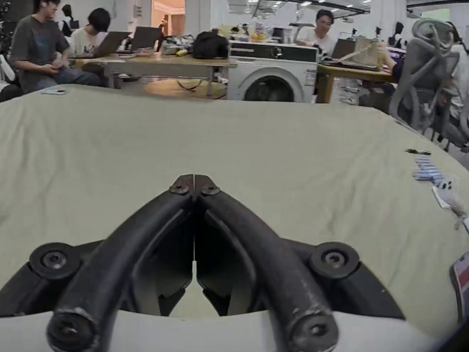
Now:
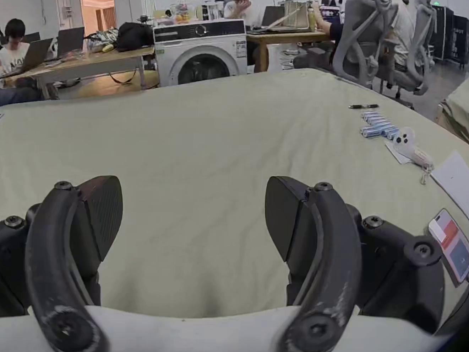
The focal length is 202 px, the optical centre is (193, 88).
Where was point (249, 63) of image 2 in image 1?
[314, 92]
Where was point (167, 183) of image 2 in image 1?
[242, 189]
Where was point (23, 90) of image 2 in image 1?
[89, 74]
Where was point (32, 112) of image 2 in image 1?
[99, 96]
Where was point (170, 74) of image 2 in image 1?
[237, 89]
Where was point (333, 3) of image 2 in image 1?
[398, 44]
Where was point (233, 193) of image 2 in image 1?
[303, 208]
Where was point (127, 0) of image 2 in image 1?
[198, 11]
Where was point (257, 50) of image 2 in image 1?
[323, 81]
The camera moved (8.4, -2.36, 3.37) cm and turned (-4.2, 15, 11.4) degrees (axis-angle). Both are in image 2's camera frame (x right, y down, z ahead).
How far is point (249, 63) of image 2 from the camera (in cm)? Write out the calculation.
In image 1: (314, 92)
Lens distortion: too large to triangulate
Depth ≈ 135.9 cm
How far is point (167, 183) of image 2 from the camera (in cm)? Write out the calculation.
In image 1: (242, 189)
Lens distortion: too large to triangulate
Depth ≈ 36.0 cm
